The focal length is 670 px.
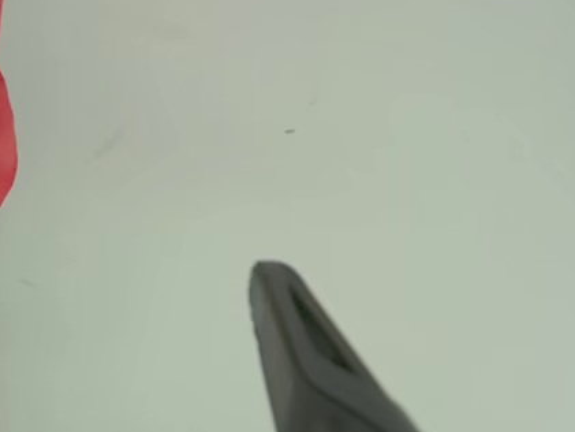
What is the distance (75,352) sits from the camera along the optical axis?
2.285 ft

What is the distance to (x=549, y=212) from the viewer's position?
2.190 feet

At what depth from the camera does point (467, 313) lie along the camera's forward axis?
714 mm

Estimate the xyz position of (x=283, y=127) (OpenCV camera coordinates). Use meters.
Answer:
(-0.005, -0.075, 0.597)

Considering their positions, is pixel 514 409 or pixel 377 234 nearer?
pixel 377 234

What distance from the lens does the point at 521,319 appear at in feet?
2.368

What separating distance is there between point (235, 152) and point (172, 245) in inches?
4.42

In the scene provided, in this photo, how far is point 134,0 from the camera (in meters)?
0.523

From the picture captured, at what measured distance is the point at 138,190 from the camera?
1.997ft

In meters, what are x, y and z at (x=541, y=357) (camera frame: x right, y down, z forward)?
(0.236, 0.136, 0.746)

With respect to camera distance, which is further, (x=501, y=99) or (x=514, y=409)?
(x=514, y=409)

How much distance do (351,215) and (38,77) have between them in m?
0.306

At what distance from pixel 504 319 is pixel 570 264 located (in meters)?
0.077

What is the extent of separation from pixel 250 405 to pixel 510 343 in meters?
0.261

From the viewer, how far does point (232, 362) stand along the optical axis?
722mm

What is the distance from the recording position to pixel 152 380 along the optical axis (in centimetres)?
72.6

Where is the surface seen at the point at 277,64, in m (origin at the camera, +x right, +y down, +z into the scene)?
(-0.009, -0.124, 0.569)

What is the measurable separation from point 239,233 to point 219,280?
0.058 m

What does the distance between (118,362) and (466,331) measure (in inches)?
13.60

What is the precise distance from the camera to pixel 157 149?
0.591 m
